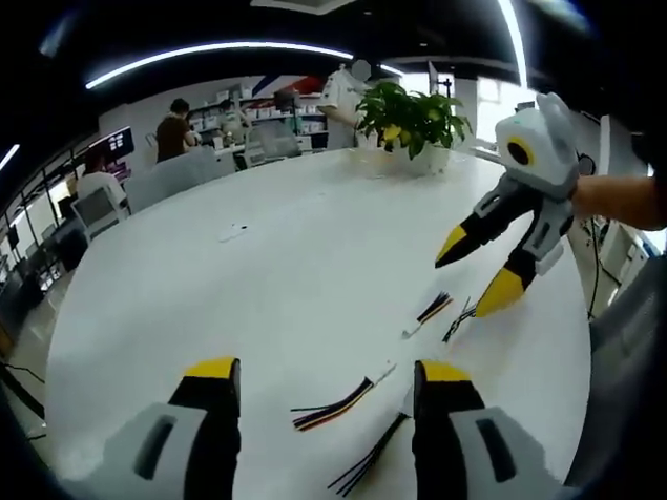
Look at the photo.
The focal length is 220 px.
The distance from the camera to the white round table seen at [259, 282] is 0.26 metres.
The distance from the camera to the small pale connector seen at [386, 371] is 0.16 metres.
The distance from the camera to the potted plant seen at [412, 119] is 0.54 metres.
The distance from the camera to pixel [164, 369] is 0.15 metres.
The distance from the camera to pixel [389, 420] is 0.12 metres.
